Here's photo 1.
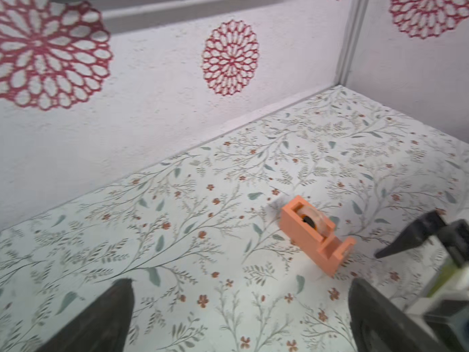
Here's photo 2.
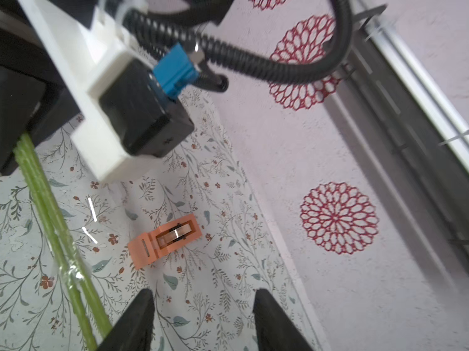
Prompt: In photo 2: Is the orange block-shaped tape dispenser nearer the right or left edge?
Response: Left

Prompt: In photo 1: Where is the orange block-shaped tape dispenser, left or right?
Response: Right

